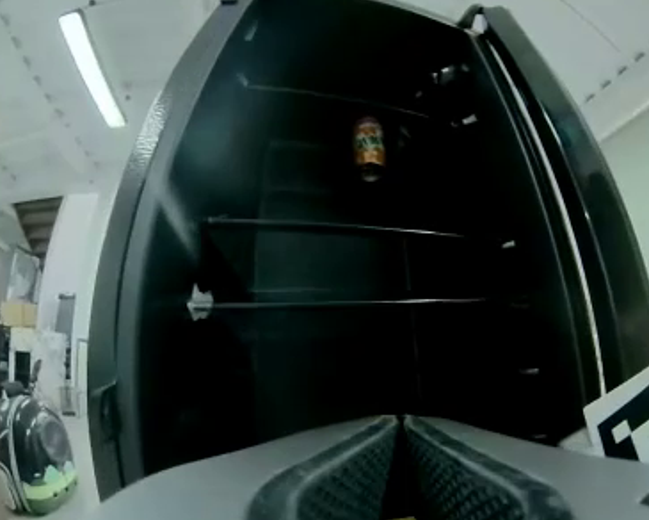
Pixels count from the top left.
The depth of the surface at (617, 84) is 1.687 m.
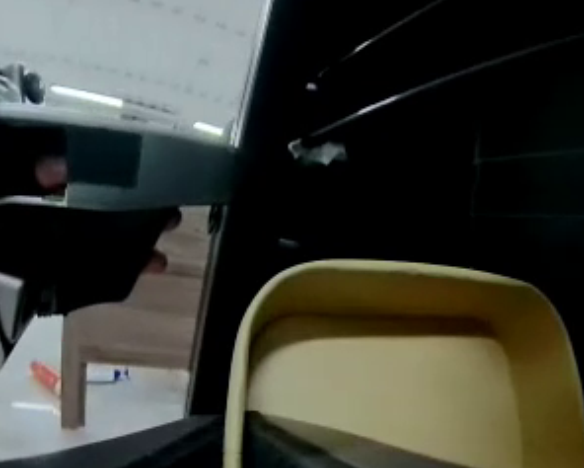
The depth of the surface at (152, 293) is 0.707 m.
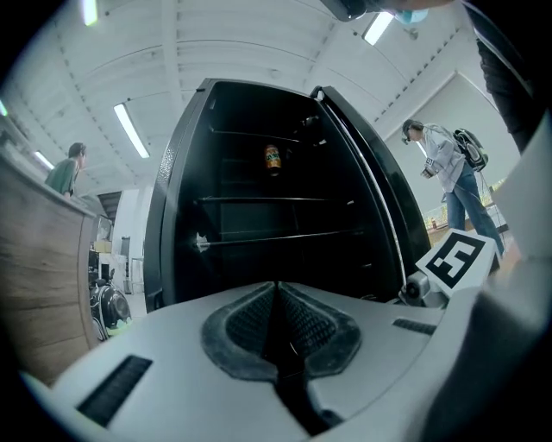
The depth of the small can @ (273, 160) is 0.447 m.
